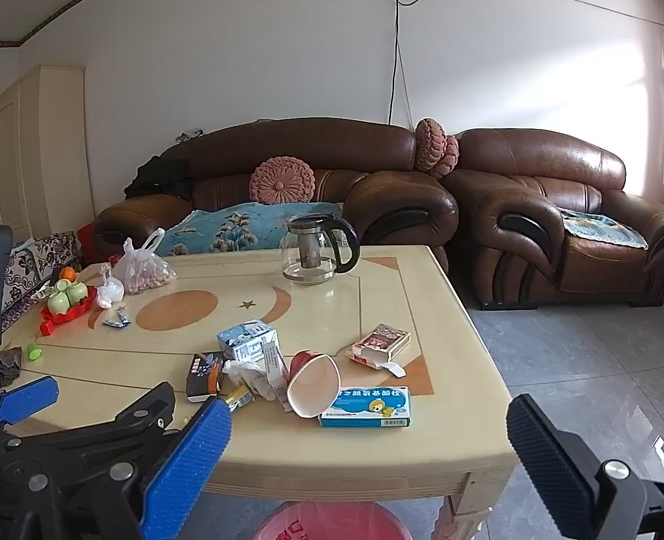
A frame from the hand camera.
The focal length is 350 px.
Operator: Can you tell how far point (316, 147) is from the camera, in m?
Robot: 1.913 m.
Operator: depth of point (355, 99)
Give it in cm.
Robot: 205.2 cm.
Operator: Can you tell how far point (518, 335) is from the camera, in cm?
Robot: 133.3 cm.
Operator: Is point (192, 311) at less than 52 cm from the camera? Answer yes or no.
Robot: No.
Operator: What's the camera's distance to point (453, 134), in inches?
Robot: 81.3 in.
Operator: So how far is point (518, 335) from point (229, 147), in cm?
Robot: 189.6 cm.
